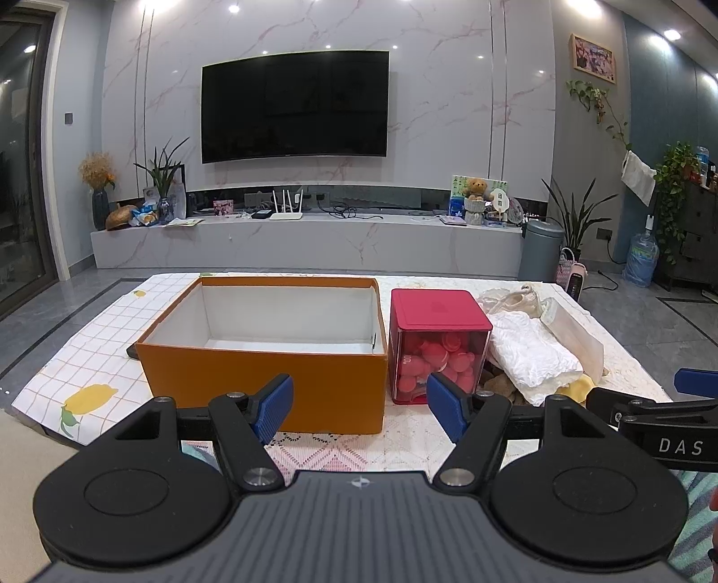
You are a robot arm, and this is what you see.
[request] whats closer to the camera point (345,206) or point (308,322)
[reply] point (308,322)
[request] the depth at point (246,379)?
[reply] around 33 centimeters
[request] Need the camera-distance difference: point (146,110) minus point (458,301).
[reply] around 132 centimeters
[request] Distance of point (315,266) from the lens?
[reply] around 202 centimeters
[request] Along the viewing direction, how far away is point (260,269)?
[reply] around 203 centimeters
